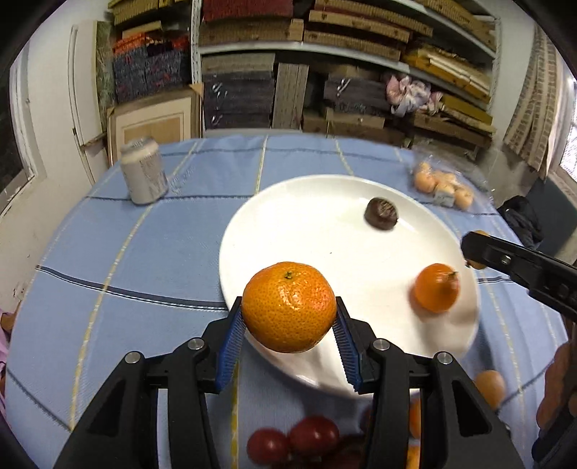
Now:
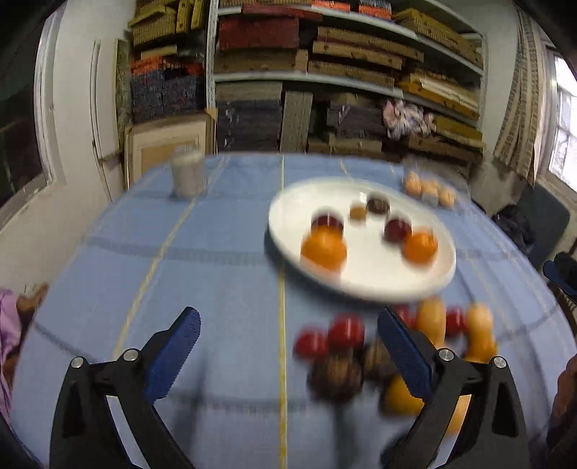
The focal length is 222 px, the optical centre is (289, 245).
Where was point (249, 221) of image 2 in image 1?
[208, 236]
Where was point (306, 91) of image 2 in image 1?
[302, 62]
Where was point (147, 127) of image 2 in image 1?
[130, 107]
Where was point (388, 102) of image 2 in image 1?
[393, 76]
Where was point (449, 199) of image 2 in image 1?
[466, 198]
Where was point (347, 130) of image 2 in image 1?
[346, 104]
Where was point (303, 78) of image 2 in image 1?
[298, 48]
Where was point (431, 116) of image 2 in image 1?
[439, 95]
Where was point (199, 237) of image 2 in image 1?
[147, 261]
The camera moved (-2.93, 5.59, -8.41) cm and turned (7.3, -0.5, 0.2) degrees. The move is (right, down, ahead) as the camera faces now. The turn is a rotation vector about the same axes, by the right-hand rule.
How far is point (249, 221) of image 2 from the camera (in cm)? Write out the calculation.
In image 1: (208, 236)
Lens distortion: small
Without the rotation = (208, 236) rotated by (-7.3, 0.5, -0.2) degrees = (210, 265)
Shift in y = 265 - 221 = 44 px
Pixels from centre = 265 - 245 = 20 px
Depth = (focal length * move down - pixels from centre * move ahead) / shift = (222 * 5.59 - 20 * (-8.41)) / 44 = (1240.98 - (-168.2)) / 44 = 1409.18 / 44 = 32.0 cm
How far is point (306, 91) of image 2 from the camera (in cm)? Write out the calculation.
In image 1: (302, 62)
Lens distortion: too large to triangulate
Depth by eye ≈ 109.9 cm
